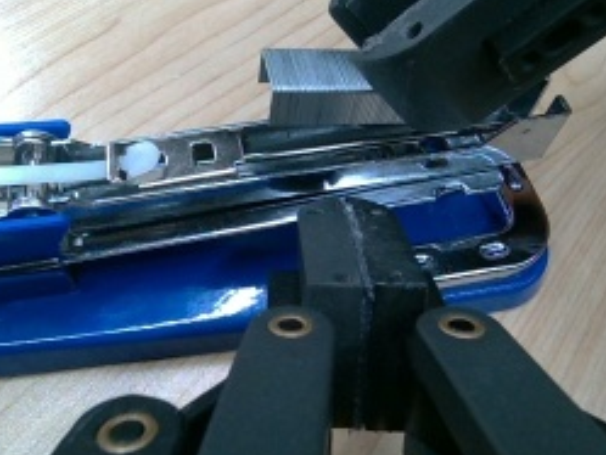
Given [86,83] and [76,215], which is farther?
[86,83]

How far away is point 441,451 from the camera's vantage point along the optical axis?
0.209 ft

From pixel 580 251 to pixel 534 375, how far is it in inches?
3.68

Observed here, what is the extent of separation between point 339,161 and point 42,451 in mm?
80

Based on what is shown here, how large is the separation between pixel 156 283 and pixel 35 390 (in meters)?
0.03

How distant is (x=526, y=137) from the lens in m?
0.11

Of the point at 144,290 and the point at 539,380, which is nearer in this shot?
the point at 539,380

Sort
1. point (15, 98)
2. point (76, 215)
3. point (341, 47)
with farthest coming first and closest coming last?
point (341, 47) > point (15, 98) > point (76, 215)

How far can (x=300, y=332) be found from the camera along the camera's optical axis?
0.202ft

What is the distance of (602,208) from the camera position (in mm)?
146

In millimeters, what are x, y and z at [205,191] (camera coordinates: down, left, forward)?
(-7, 18, 98)

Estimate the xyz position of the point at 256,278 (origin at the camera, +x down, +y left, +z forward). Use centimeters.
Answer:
(1.1, 1.0, 11.1)

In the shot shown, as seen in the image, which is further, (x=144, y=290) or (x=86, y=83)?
(x=86, y=83)

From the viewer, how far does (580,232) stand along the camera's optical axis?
0.14m

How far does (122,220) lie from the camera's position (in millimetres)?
99

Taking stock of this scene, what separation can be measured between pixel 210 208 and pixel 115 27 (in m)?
0.10

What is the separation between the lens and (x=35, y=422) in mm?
100

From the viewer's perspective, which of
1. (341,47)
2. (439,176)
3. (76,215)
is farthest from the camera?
(341,47)

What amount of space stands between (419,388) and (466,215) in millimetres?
67

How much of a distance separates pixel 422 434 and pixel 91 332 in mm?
66

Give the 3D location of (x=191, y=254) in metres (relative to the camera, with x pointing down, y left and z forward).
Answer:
(0.006, 0.024, 0.112)

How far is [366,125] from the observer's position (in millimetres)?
107

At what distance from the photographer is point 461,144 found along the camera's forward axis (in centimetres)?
11.5
